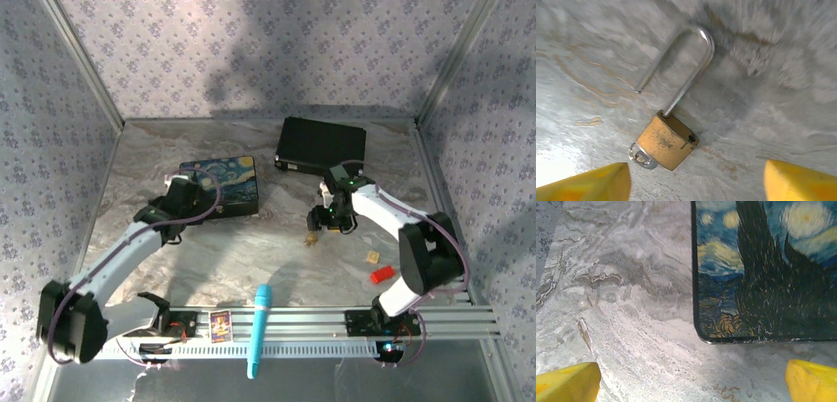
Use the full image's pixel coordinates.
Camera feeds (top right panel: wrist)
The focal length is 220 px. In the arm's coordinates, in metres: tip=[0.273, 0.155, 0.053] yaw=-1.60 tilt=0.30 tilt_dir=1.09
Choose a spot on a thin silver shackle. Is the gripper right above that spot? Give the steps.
Thin silver shackle: at (690, 58)
Spot straight below the gripper: (715, 128)
Gap right in the image ~ -0.013 m
Gap up in the image ~ 0.042 m
Image right, in the arm's axes = (cos(yaw), sin(yaw)) = (cos(-1.60), sin(-1.60)) = (-0.029, -1.000)
Image up, in the arm's axes = (-sin(yaw), cos(yaw)) = (1.000, -0.029)
Move = gap right * image right + gap up * image up = -0.013 * (-0.029, -1.000) + 0.042 * (1.000, -0.029) = (0.042, 0.012) m
Goal = tip + move = (0.273, 0.155) + (0.042, 0.012) = (0.315, 0.167) m
Length of the move = sqrt(0.042**2 + 0.012**2) = 0.044 m
Lined up (within 0.02 m)? 0.044 >= 0.02, so no
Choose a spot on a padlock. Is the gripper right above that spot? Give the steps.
Padlock: at (666, 142)
Spot straight below the gripper: (715, 128)
Gap right in the image ~ -0.026 m
Gap up in the image ~ -0.005 m
Image right, in the arm's axes = (cos(yaw), sin(yaw)) = (cos(-1.60), sin(-1.60)) = (-0.029, -1.000)
Image up, in the arm's axes = (-sin(yaw), cos(yaw)) = (1.000, -0.029)
Move = gap right * image right + gap up * image up = -0.026 * (-0.029, -1.000) + (-0.005) * (1.000, -0.029) = (-0.004, 0.026) m
Goal = tip + move = (0.273, 0.155) + (-0.004, 0.026) = (0.269, 0.181) m
Length of the move = sqrt((-0.004)**2 + 0.026**2) = 0.026 m
Lined up (within 0.02 m)? 0.026 >= 0.02, so no
